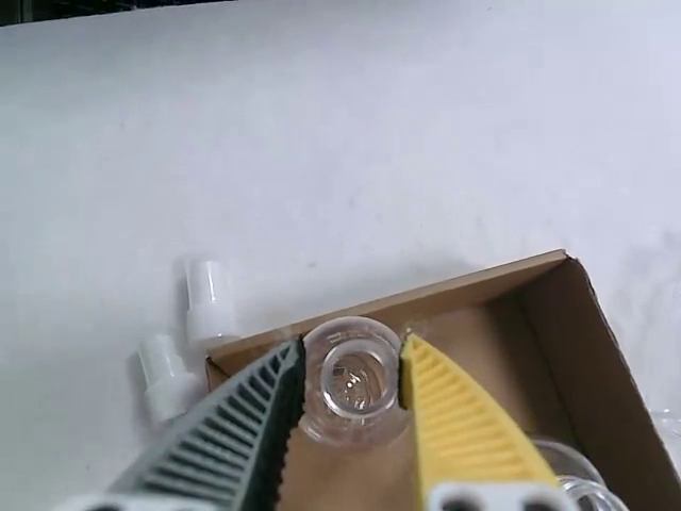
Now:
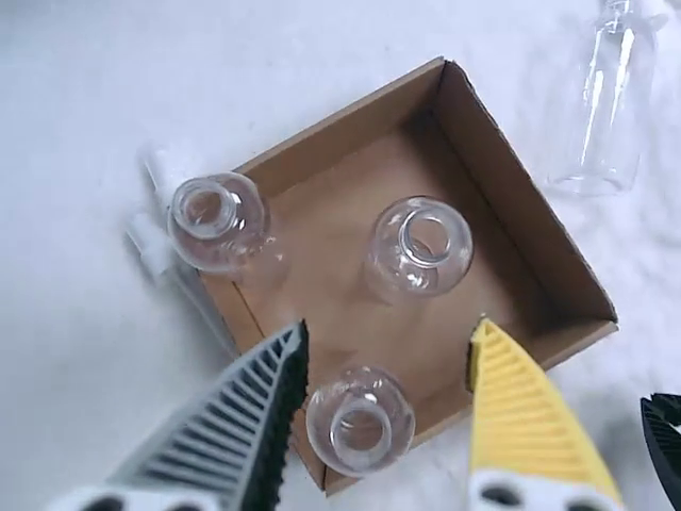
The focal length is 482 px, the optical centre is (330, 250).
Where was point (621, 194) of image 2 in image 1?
out of view
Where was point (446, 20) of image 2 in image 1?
[545, 195]
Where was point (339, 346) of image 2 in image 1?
out of view
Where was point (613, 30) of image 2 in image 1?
out of view
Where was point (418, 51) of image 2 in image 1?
[511, 220]
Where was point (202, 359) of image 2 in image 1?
out of view
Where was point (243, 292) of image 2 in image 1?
hidden
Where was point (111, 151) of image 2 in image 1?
[144, 249]
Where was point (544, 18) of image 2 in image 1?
[647, 217]
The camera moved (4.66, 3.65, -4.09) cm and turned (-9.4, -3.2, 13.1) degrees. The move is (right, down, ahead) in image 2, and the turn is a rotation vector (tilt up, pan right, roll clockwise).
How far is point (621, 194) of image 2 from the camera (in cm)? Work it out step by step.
Match in image 1: out of view, so can't triangulate
Depth ~ 27.0 cm
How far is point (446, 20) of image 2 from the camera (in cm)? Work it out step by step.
Match in image 1: (545, 195)
Lens distortion: small
Corrected for the turn = (545, 195) rotated by (9.4, 3.2, -13.1) degrees = (559, 56)
Parallax in x = 559 - 446 = 113 px
Pixels from centre = 559 - 330 = 229 px
Depth = (focal length * move right - pixels from centre * move ahead) / parallax = (482 * 4.66 - 229 * (-4.09)) / 113 = (2246.12 - (-936.61)) / 113 = 3182.73 / 113 = 28.2 cm
